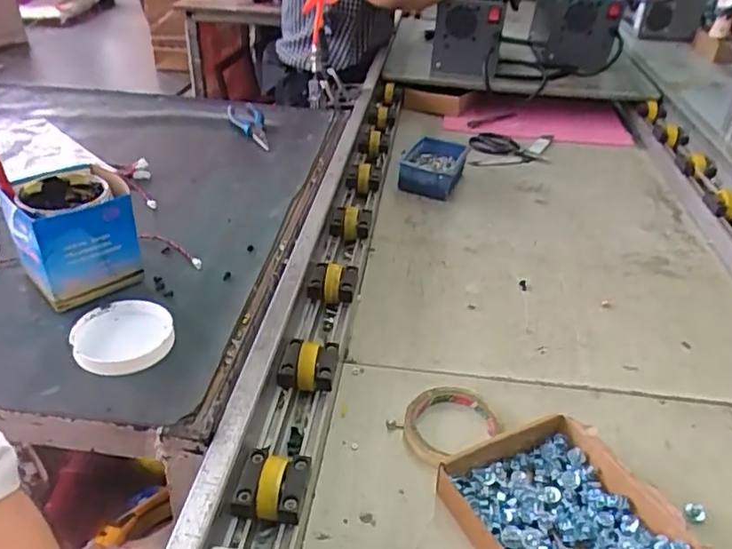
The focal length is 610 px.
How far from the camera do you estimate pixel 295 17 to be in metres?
1.314

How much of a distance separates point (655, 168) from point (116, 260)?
979 mm

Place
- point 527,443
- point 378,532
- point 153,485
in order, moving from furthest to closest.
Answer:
1. point 153,485
2. point 527,443
3. point 378,532

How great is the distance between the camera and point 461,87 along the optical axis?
4.258 ft

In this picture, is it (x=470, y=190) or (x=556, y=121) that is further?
(x=556, y=121)

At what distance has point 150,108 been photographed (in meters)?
1.065

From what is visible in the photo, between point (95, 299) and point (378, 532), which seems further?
point (95, 299)

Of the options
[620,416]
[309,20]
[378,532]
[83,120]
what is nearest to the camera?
[378,532]

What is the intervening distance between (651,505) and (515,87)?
1022mm

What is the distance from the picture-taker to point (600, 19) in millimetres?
1371

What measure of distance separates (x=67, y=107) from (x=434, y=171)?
25.58 inches

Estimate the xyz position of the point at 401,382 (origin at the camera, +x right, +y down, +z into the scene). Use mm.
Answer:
(37, 115, 649)

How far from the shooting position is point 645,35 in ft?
5.938

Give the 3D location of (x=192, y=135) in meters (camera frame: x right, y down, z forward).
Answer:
(-0.280, -0.224, 0.981)

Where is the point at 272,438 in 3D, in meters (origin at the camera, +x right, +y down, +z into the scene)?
(-0.083, 0.146, 0.540)

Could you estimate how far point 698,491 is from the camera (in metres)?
0.545

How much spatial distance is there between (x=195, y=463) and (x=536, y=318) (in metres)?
0.443

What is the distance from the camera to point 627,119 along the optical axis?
4.315 ft

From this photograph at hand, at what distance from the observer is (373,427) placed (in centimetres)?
59.1

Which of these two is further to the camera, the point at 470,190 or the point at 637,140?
the point at 637,140

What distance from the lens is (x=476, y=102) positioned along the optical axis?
50.85 inches

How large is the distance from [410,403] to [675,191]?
72.1cm

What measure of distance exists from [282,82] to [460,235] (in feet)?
2.732
